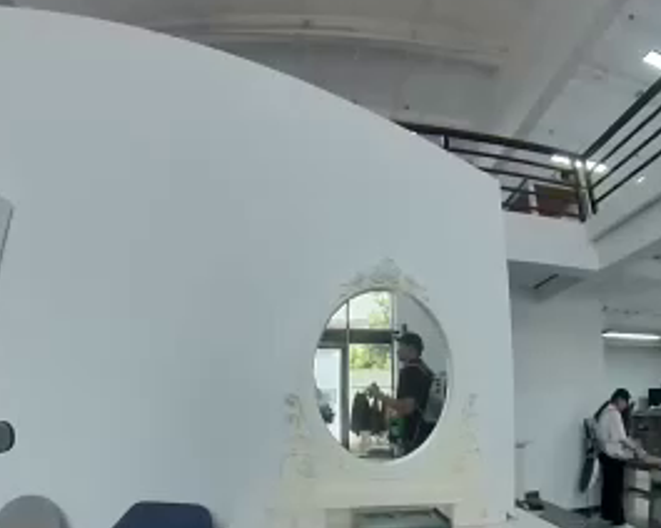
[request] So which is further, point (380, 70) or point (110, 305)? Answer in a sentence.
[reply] Point (380, 70) sits farther back.
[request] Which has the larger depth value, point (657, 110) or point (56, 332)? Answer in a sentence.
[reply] Point (657, 110) is further.
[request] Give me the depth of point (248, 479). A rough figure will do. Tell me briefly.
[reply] Depth: 1.0 m.
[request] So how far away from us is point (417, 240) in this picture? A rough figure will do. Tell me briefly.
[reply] About 1.3 m.
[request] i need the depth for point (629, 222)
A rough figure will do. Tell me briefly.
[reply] Somewhere near 2.7 m.
